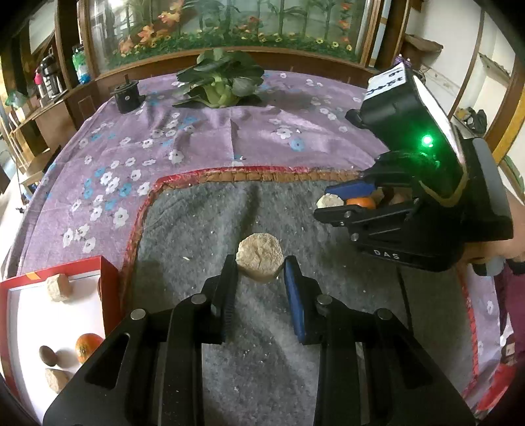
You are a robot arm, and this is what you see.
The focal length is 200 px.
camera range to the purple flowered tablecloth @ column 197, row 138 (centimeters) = 28
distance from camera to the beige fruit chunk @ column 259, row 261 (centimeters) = 11
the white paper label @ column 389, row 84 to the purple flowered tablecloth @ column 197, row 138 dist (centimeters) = 27
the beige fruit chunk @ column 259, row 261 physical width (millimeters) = 27
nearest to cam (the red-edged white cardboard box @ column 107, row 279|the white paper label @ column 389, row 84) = white paper label
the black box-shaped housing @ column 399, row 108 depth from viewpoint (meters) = 0.06
